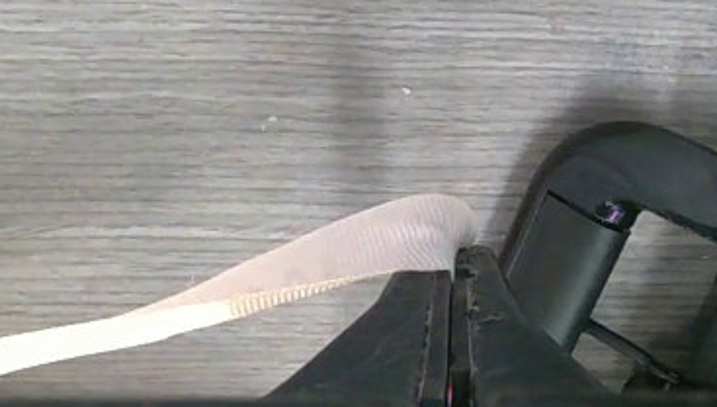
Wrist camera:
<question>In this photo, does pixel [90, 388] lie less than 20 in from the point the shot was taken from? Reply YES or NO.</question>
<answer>YES</answer>
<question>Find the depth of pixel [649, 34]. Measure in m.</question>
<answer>0.203 m</answer>
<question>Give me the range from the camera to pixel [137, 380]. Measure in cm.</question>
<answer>24.1 cm</answer>
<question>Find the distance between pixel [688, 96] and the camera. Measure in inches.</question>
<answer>8.1 in</answer>
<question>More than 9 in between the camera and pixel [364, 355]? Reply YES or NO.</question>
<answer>NO</answer>
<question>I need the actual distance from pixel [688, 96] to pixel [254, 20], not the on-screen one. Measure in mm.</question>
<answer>111 mm</answer>
